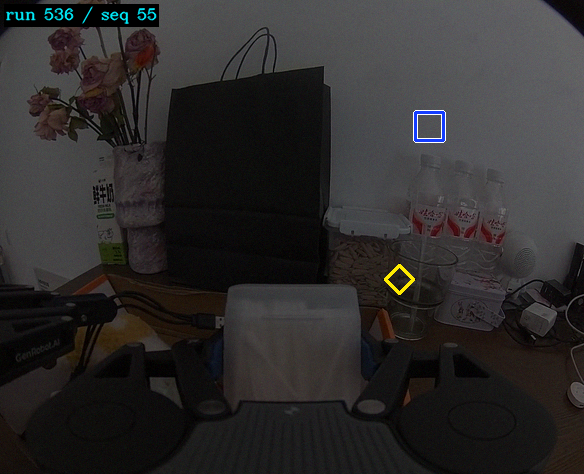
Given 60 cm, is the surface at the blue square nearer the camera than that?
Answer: Yes
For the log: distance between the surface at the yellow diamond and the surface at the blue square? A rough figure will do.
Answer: ~27 cm
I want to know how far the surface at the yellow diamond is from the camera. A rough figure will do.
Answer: ~31 cm
